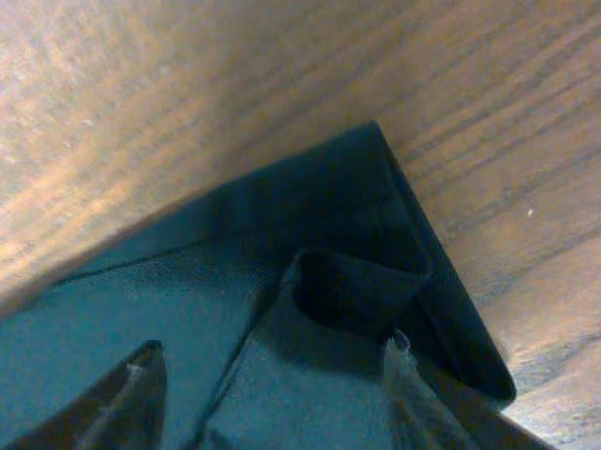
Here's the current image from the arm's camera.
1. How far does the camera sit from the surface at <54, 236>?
Approx. 13.0 centimetres
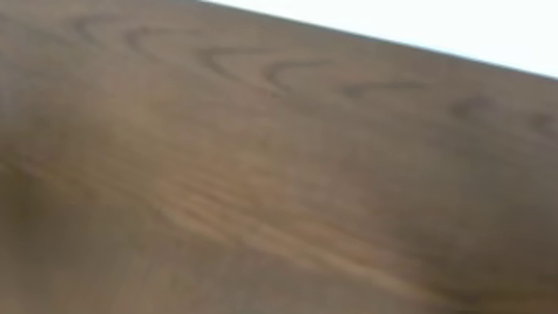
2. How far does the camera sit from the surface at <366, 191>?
Approx. 59.9 centimetres
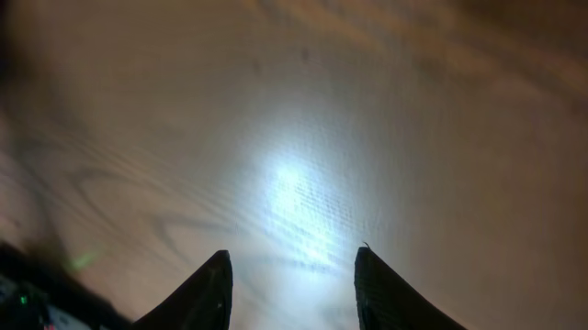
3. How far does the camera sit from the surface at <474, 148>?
Approx. 19.6 centimetres
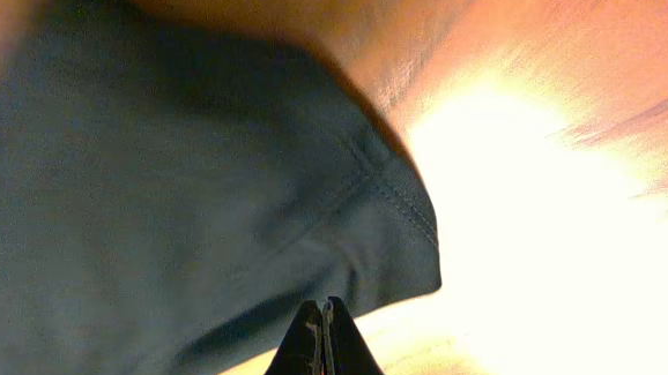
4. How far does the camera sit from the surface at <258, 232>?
Approx. 13.0 centimetres
